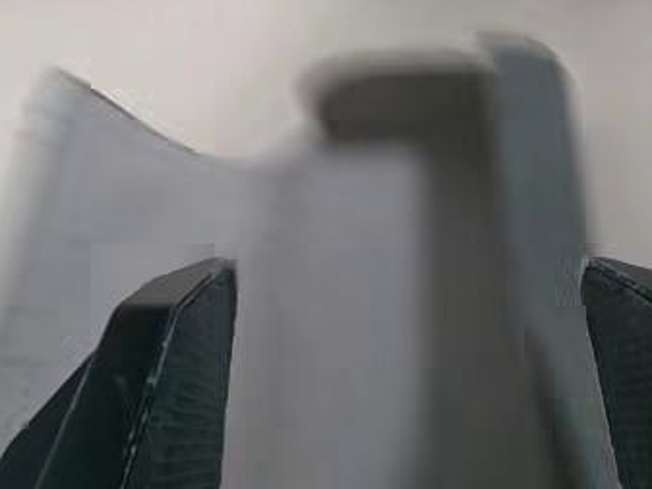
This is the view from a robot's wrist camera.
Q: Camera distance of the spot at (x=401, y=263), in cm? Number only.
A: 17.1
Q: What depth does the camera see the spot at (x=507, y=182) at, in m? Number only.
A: 0.175
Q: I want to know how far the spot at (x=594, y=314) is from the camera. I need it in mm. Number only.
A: 99
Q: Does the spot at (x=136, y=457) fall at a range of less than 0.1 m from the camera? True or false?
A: true
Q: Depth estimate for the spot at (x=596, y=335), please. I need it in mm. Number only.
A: 99
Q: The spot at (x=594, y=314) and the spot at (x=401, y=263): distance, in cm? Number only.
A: 7.5
